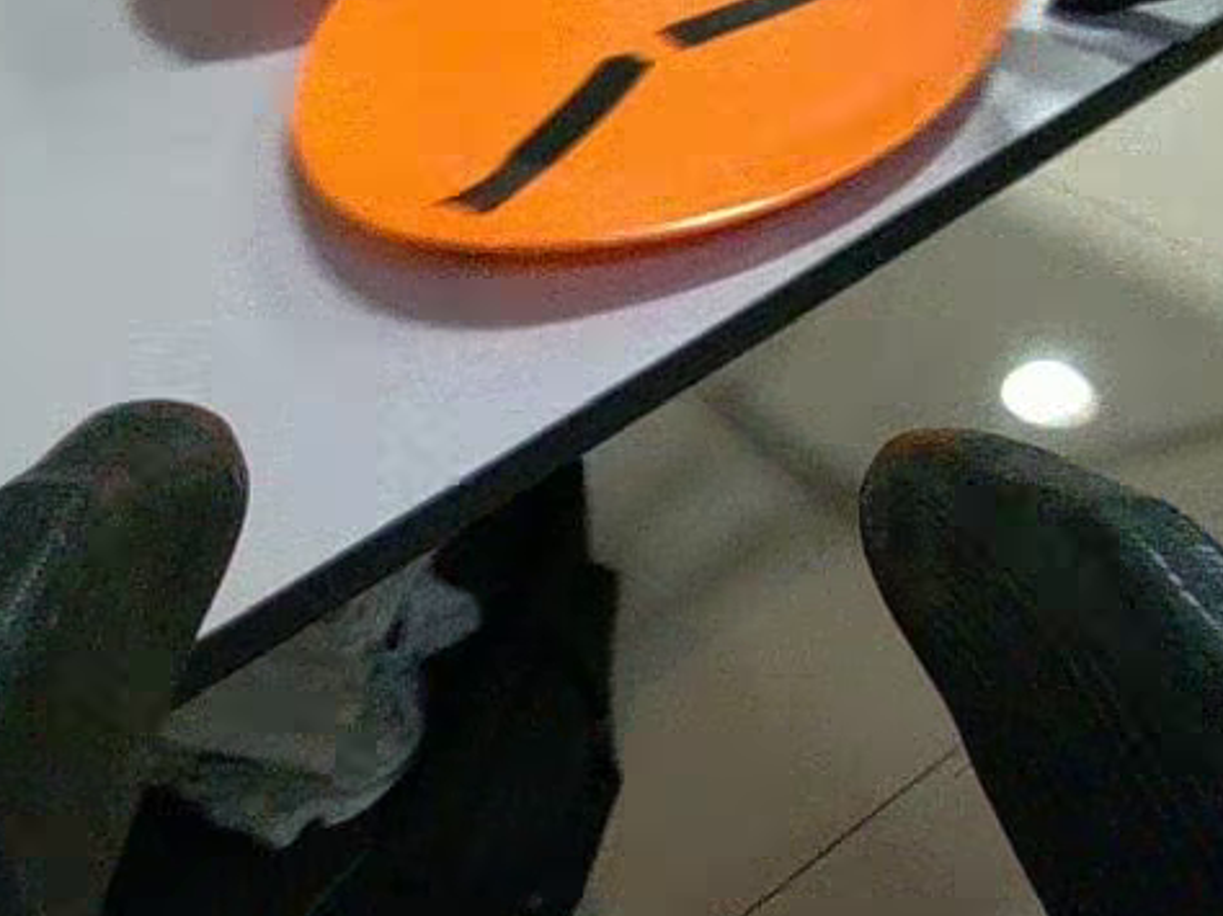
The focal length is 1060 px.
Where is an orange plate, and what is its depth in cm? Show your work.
Location: (558, 70)
Edges: (304, 77), (990, 57)
Size in the image = √((990 − 304)² + (77 − 57)²) = 686 px
Physical size ≈ 20.3 cm
Depth = focal length × physical size ÷ size in the image = 1060 × 20.3 ÷ 686 = 31.4 cm
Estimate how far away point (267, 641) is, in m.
0.227
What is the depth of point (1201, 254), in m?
1.019
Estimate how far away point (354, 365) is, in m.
0.264
